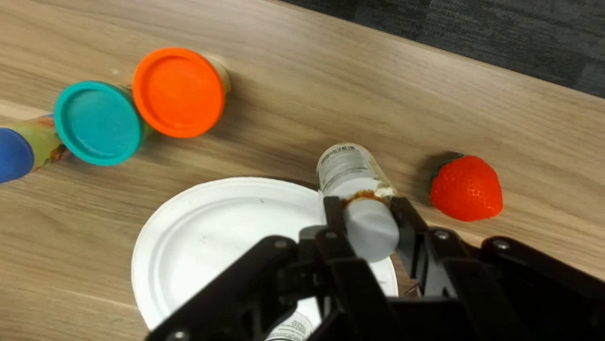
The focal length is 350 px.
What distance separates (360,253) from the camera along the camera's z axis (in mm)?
156

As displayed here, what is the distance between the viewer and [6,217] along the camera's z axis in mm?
294

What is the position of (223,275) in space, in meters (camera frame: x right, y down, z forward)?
(-0.024, 0.031, 0.103)

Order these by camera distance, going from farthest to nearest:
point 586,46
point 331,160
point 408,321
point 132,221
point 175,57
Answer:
point 586,46 → point 132,221 → point 331,160 → point 175,57 → point 408,321

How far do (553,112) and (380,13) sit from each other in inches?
43.62

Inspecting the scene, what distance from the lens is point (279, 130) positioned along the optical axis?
0.855 feet

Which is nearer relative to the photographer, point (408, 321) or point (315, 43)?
point (408, 321)

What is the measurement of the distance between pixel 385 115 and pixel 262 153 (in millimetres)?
97

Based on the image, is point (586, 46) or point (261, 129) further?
point (586, 46)

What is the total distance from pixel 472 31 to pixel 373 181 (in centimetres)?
130.2

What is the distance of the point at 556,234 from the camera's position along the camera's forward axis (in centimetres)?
28.2

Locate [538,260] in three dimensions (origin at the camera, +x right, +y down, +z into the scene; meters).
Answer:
(0.074, 0.028, 0.110)

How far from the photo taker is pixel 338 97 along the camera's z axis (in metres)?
0.251

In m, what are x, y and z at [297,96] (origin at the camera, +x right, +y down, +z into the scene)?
(-0.005, -0.055, 0.251)

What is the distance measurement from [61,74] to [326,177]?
0.209m

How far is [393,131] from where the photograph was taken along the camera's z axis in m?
0.258

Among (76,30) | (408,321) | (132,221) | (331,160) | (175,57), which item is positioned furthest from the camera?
(132,221)

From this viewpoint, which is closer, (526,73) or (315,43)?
(315,43)

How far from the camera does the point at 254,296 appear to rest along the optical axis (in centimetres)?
9.7

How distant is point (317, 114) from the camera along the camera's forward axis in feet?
0.838

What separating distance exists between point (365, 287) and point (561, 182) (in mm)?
253

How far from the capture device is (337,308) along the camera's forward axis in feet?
0.293

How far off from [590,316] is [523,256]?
0.92 inches
